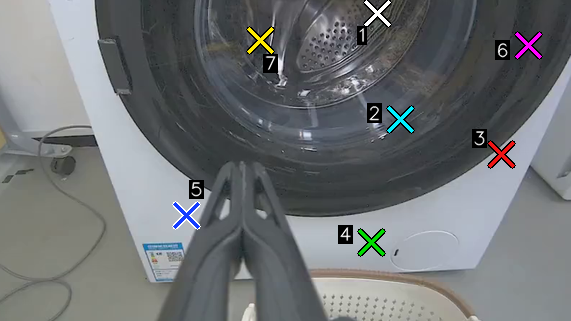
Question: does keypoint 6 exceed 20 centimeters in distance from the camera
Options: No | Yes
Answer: Yes

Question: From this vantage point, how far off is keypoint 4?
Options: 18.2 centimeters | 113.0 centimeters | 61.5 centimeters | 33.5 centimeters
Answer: 61.5 centimeters

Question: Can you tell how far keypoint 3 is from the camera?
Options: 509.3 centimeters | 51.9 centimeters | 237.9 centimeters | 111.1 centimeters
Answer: 51.9 centimeters

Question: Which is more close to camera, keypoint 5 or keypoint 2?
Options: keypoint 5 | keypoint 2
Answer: keypoint 2

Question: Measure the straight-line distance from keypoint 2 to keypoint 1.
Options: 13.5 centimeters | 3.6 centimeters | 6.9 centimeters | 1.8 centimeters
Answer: 13.5 centimeters

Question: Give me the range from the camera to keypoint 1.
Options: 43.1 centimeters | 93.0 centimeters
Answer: 43.1 centimeters

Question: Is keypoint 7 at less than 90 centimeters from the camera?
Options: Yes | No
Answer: Yes

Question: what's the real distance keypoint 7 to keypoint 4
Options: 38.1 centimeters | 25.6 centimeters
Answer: 38.1 centimeters

